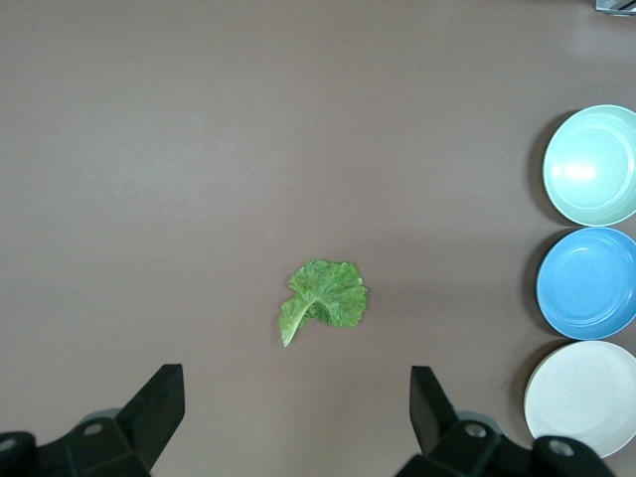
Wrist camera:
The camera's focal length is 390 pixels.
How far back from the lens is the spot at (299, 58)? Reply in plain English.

613 mm from the camera.

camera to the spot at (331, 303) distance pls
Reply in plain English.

The spot at (331, 303) sits about 642 mm away.

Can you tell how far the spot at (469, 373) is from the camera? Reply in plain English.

It's about 689 mm away.

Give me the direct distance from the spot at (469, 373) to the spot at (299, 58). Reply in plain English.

Roughly 614 mm in a straight line.

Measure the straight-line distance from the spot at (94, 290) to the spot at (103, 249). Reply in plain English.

Roughly 71 mm in a straight line.

